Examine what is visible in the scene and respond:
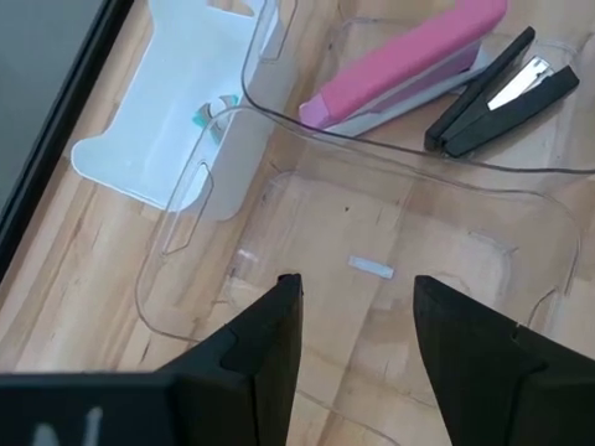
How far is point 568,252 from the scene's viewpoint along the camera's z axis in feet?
0.997

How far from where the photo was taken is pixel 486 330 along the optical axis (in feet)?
0.231

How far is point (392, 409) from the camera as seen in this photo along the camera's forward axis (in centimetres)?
32.2

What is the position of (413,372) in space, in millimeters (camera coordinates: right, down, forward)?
(95, 123, 322)

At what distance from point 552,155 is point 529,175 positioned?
2.5 cm

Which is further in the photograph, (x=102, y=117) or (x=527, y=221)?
(x=102, y=117)

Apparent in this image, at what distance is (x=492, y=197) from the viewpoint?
329 mm

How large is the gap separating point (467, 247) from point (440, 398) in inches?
10.51

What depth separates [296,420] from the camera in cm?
34.3

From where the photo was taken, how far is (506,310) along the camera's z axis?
0.310 m

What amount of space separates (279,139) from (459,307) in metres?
0.336

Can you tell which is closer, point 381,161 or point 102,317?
point 381,161

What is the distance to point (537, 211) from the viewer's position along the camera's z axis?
317mm

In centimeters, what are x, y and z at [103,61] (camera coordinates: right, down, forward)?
(-22.3, -18.7, 47.7)

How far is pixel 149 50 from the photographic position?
397 mm

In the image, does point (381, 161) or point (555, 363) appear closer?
point (555, 363)

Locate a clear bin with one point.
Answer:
(210, 253)

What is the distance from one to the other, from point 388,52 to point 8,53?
2176mm
